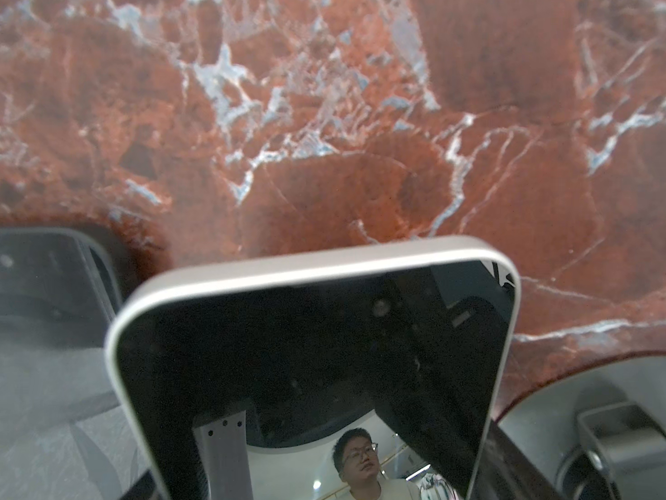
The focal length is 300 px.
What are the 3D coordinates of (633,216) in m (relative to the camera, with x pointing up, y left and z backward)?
(0.008, -0.077, -0.074)

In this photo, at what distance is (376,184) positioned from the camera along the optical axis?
0.253ft

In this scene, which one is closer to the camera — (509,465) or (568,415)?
(509,465)

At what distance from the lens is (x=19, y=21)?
7.3 cm

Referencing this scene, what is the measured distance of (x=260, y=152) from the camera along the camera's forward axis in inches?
3.04

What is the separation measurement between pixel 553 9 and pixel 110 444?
16.2 centimetres

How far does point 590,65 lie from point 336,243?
0.230 feet

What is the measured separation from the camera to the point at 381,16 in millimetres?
67

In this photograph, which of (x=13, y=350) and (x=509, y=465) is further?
(x=13, y=350)

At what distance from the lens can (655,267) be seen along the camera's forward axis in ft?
0.253

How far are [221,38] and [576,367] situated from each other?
12.6 centimetres

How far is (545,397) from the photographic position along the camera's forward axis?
90mm

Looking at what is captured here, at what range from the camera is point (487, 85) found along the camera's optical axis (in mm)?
69

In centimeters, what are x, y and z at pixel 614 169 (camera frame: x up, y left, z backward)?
(1.9, -6.9, -7.1)

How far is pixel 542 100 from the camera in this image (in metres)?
0.068

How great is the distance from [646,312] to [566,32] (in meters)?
0.073

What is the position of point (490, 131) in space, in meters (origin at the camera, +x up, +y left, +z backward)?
(0.027, -0.038, -0.071)

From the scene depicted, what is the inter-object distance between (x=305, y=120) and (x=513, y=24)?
0.050 metres

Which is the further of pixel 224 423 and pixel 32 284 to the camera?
pixel 32 284

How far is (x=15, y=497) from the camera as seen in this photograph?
0.363ft

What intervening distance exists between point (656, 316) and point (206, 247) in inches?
4.95
